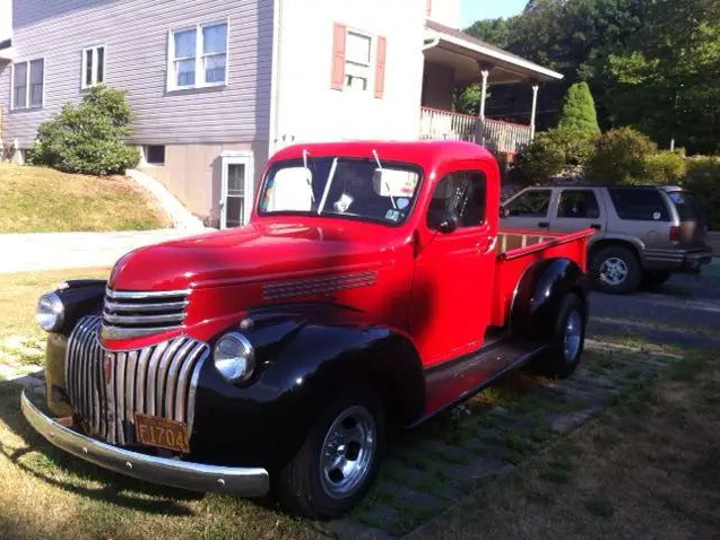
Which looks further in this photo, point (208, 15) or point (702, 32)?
point (702, 32)

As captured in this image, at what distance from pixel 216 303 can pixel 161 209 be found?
14262 mm

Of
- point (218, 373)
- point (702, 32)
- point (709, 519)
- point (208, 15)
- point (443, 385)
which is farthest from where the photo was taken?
point (702, 32)

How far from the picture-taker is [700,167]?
18101mm

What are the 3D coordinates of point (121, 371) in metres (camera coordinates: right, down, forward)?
(-1.10, 0.47, 3.22)

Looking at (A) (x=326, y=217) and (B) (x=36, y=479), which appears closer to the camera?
(B) (x=36, y=479)

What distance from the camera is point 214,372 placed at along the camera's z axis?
2.99m

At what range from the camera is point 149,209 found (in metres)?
16.6

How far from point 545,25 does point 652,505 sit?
55.9 m

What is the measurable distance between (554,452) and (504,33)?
5895 cm

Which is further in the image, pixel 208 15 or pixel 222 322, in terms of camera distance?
pixel 208 15

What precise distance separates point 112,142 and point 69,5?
18.4 ft

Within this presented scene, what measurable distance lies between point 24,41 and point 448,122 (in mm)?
13819

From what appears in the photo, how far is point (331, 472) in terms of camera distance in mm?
3414

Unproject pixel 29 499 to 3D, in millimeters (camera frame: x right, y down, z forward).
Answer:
(-1620, 1129, 3411)

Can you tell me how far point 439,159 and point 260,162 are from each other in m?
11.6

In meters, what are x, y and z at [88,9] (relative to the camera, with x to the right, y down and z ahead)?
(-7.74, -7.43, 19.82)

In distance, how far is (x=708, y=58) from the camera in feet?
79.5

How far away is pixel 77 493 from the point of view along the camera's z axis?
3520 mm

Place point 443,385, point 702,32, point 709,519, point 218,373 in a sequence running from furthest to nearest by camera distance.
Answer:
point 702,32
point 443,385
point 709,519
point 218,373

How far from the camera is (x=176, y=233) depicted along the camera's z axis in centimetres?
1556

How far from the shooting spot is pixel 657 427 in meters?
4.84

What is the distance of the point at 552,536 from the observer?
10.9 feet
